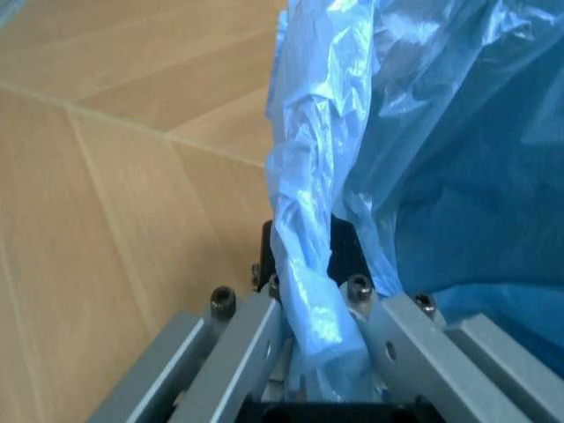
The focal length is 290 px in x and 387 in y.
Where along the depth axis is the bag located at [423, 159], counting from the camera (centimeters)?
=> 22.3 cm
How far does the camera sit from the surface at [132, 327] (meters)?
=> 0.427 m
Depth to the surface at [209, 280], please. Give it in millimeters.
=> 474 mm
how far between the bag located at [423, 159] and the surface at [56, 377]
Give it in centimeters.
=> 48.7 cm
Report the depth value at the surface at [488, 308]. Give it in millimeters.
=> 206 mm
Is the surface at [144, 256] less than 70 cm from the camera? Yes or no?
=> Yes
